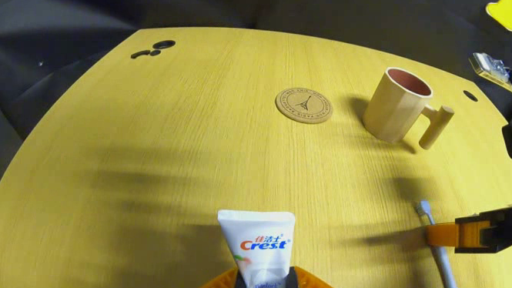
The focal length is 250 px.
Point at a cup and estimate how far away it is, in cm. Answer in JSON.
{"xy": [402, 97], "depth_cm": 27.5}
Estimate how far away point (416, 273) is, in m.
0.215
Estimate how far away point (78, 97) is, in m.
0.332
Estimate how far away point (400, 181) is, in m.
0.299
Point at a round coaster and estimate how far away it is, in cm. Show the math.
Pixel: (302, 105)
Endpoints: (276, 96), (331, 114)
Size in pixels = √((331 − 276)² + (114 − 96)²) = 58 px
Physical size ≈ 9.2 cm
Depth = focal length × physical size / size in pixels = 250 × 9.2 / 58 = 39.7 cm
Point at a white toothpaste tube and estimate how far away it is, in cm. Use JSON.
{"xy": [258, 232], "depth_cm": 11.2}
